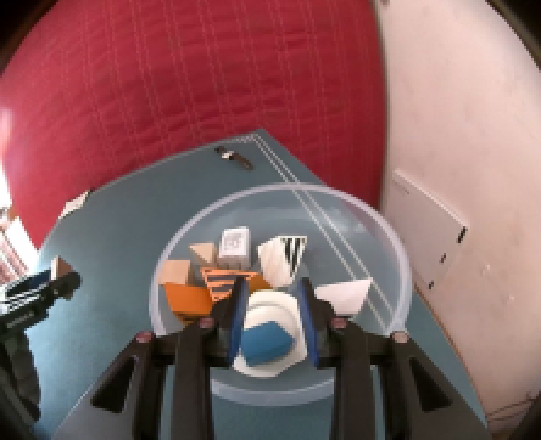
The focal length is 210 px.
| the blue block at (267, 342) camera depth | 11.9 centimetres |
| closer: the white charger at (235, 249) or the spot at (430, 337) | the spot at (430, 337) |
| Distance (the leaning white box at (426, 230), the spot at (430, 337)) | 67.9 centimetres |
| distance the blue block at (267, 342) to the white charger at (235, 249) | 9.7 centimetres |
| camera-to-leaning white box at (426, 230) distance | 62.0 centimetres |
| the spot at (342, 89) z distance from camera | 54.3 centimetres |
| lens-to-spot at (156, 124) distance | 49.1 centimetres |
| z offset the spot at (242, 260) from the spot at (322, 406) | 8.9 centimetres |
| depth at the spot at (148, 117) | 47.1 centimetres |
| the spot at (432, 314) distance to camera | 62.2 centimetres |
